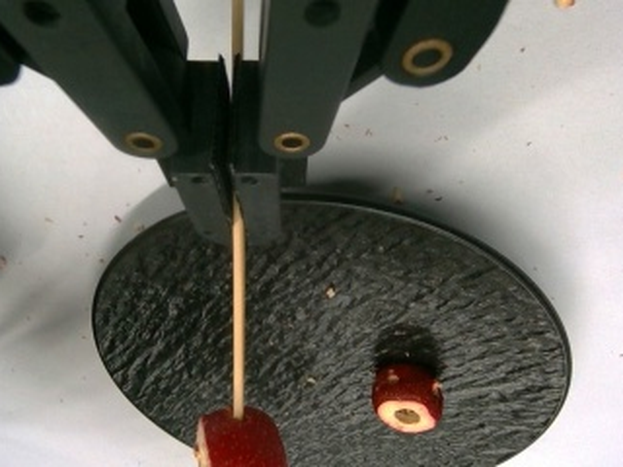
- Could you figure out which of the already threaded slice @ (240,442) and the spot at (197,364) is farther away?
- The spot at (197,364).
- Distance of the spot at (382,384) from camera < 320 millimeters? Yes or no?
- Yes.
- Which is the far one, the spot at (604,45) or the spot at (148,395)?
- The spot at (148,395).
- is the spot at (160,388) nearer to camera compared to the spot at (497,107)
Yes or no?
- No.
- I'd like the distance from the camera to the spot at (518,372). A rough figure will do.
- 177 millimeters.
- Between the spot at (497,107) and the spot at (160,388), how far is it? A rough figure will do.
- 204 millimeters.
